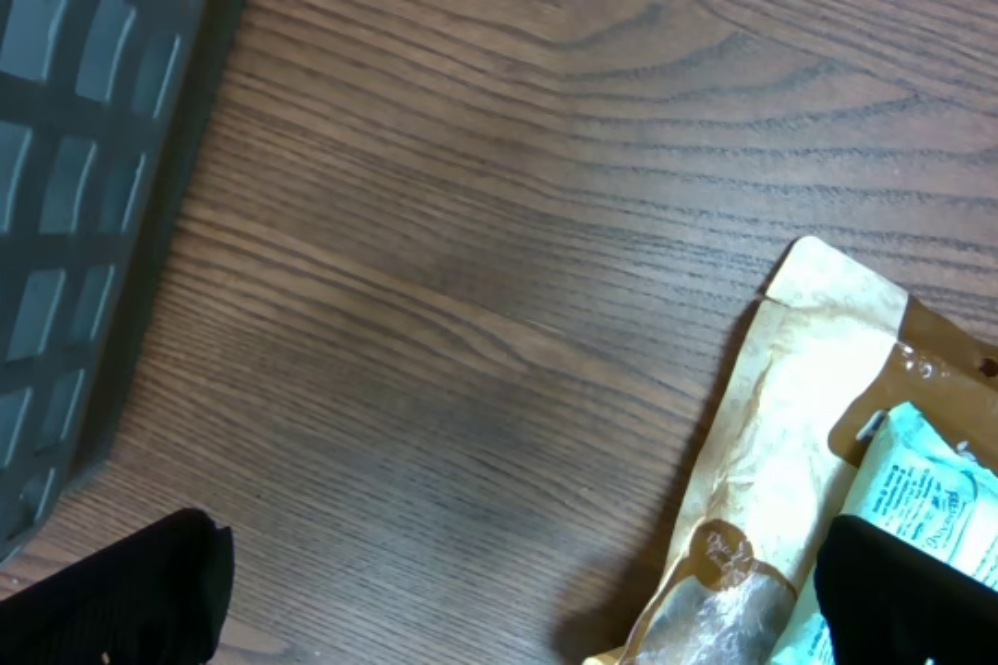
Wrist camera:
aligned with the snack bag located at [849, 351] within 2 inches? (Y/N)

N

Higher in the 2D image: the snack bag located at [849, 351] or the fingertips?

the snack bag located at [849, 351]

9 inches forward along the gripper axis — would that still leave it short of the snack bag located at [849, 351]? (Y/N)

N

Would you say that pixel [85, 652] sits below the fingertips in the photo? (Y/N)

Y

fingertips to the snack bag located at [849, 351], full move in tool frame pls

right 4.5 inches, down 0.8 inches, forward 4.2 inches

